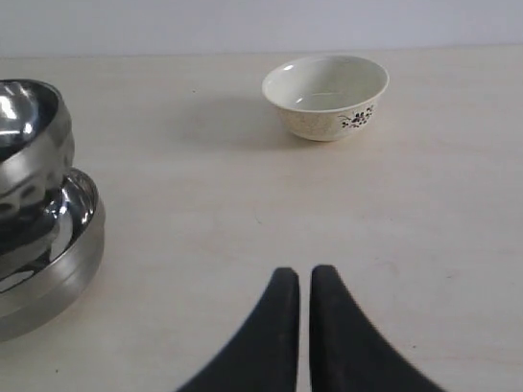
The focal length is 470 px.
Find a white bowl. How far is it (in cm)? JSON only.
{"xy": [324, 97], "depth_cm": 52.5}
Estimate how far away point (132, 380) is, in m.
0.290
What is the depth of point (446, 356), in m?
0.284
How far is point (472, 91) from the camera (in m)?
0.542
